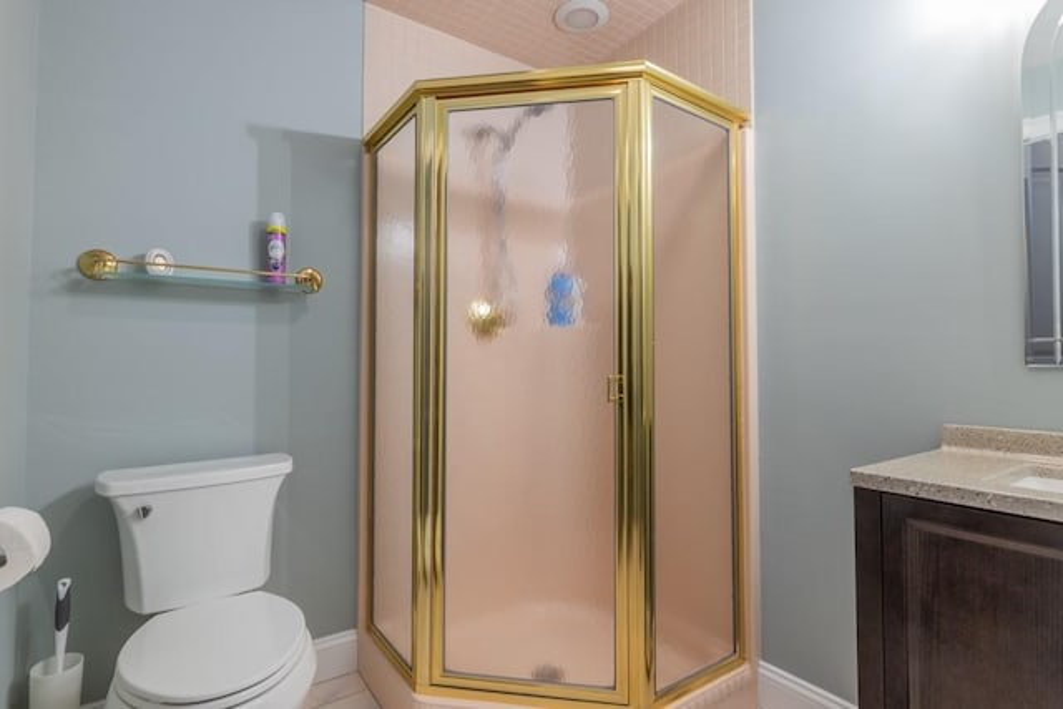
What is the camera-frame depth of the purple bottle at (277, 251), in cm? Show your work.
Opposite edges: (276, 212), (276, 283)
Physical size parallel to the image plane ≈ 23.3 cm
Size in the image = 283 - 212 = 71 px
Focal length ≈ 530 px
Depth = focal length * physical size / size in the image = 530 * 23.3 / 71 = 173.9 cm
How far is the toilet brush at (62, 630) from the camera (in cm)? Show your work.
Opposite edges: (64, 577), (60, 672)
Physical size parallel to the image plane ≈ 24.3 cm
Size in the image = sqrt((64 - 60)^2 + (672 - 577)^2) = 95 px
Depth = focal length * physical size / size in the image = 530 * 24.3 / 95 = 135.6 cm
